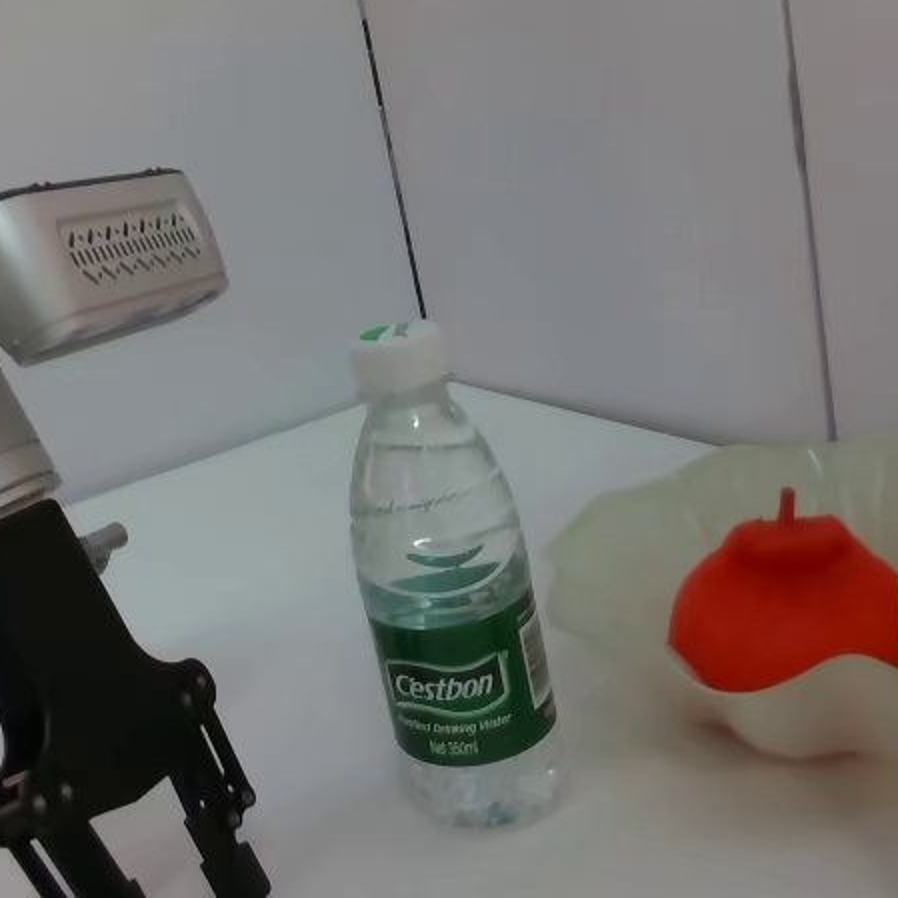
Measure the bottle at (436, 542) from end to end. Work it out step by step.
Real size: about 17.8 cm
Edge pixels: (386, 330), (504, 824)
Size in the image = sqrt((504 - 386)^2 + (824 - 330)^2) = 508 px
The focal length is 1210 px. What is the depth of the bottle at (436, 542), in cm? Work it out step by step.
Distance = focal length * real size / size in the image = 1210 * 17.8 / 508 = 42.4 cm
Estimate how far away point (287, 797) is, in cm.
48.0
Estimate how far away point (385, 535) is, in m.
0.41
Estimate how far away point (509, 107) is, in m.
0.84
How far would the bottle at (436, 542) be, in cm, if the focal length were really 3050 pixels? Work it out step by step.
Distance = focal length * real size / size in the image = 3050 * 17.8 / 508 = 106.9 cm
